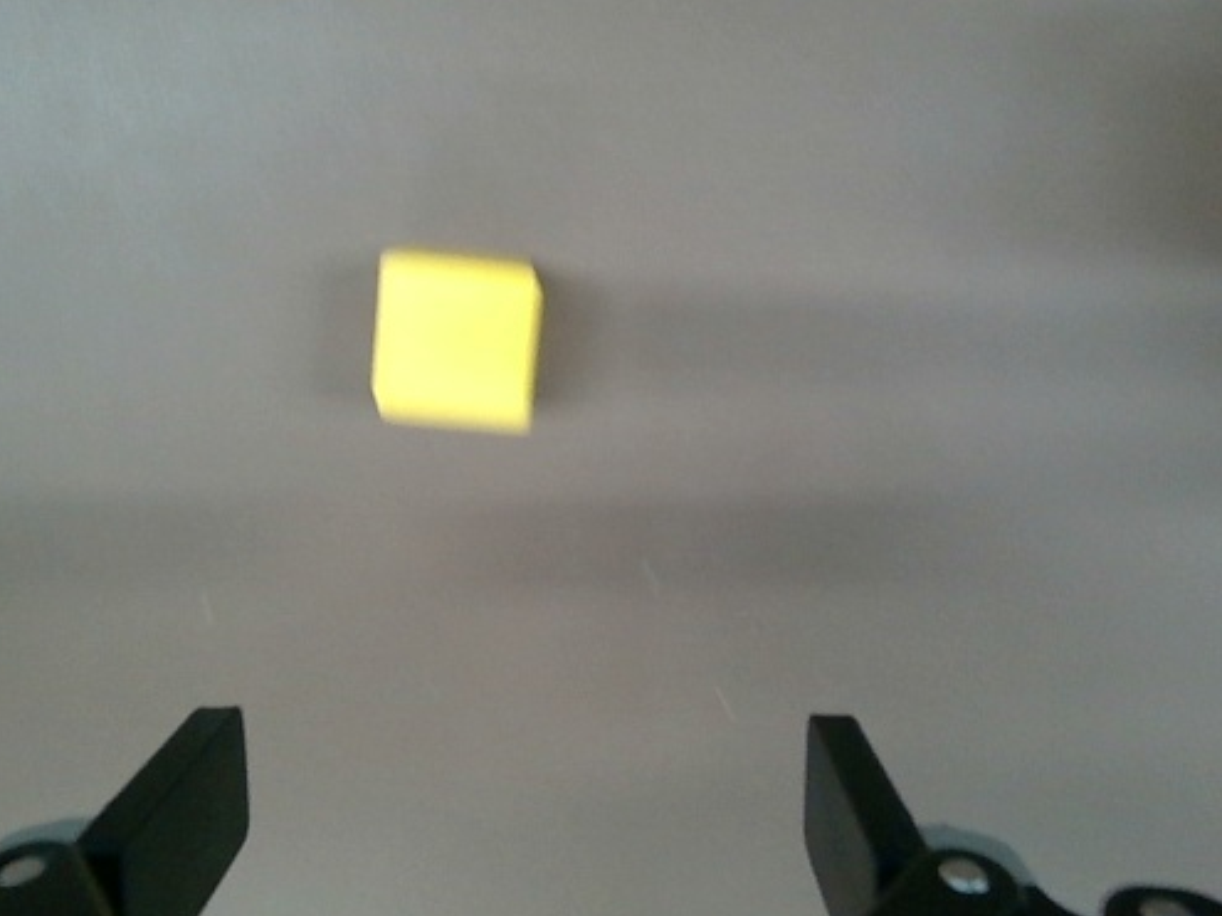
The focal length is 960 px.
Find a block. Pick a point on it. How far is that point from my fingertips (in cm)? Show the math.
Where the fingertips would meet: at (535, 739), depth ≈ 16.4 cm
Block: at (457, 337), depth ≈ 30.1 cm
Forward = object depth - fingertip depth = 30.1 - 16.4 = 13.7 cm
Right of the fingertips ≈ -3.3 cm
Down from the fingertips ≈ -7.7 cm
Total distance = √(forward² + right² + down²) = √(13.7² + (-3.3)² + (-7.7)²) = 16.1 cm
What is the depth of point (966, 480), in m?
0.388
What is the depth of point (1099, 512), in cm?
39.6
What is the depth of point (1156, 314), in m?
0.380
